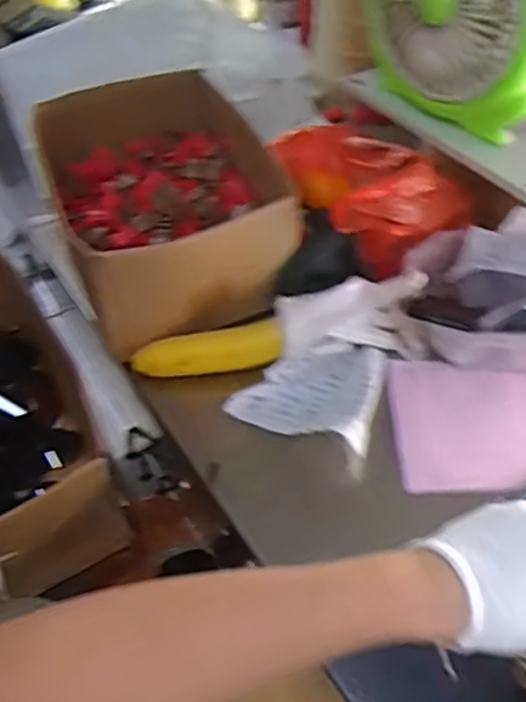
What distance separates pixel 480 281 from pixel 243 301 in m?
0.246

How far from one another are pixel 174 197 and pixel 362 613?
1.897ft

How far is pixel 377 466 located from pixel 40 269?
0.635 meters

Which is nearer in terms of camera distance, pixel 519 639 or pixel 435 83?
pixel 519 639

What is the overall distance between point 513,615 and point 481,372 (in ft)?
1.192

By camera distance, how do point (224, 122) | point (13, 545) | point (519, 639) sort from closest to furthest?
point (519, 639), point (13, 545), point (224, 122)

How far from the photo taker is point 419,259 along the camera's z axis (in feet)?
2.364

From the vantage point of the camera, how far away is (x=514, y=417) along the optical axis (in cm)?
63.4

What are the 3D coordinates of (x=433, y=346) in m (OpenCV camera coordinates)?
(0.171, -0.004, 0.700)

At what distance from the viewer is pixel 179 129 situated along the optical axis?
92.0 cm

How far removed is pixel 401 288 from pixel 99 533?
0.362 meters

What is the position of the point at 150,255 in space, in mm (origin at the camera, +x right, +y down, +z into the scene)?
(-98, -83, 626)

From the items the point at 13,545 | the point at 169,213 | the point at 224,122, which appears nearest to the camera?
the point at 13,545

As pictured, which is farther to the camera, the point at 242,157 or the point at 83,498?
the point at 242,157

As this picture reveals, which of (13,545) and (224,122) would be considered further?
(224,122)

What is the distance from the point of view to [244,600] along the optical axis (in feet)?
1.155

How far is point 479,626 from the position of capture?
0.333m

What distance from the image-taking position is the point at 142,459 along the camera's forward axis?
2.611 feet

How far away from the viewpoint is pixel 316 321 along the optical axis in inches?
26.64

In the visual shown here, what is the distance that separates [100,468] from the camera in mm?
624

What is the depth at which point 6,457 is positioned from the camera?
852mm

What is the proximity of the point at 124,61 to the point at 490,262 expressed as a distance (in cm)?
74.1

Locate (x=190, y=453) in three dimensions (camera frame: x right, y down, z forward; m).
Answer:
(-0.064, 0.091, 0.640)
